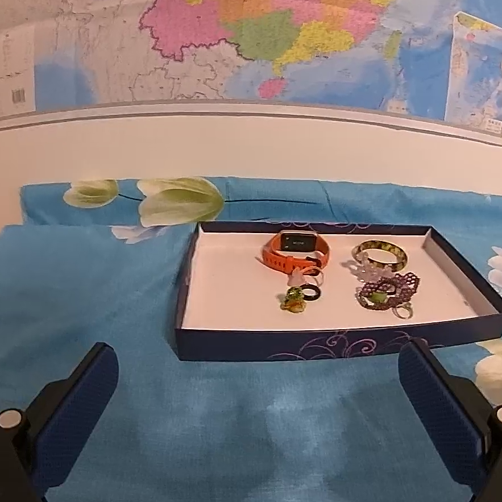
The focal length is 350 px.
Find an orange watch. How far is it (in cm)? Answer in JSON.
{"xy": [287, 240], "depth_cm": 39.4}
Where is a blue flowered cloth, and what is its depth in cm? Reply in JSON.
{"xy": [281, 489], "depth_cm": 16.0}
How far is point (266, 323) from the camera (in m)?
0.290
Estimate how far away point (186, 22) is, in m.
0.393
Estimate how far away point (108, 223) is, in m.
0.478
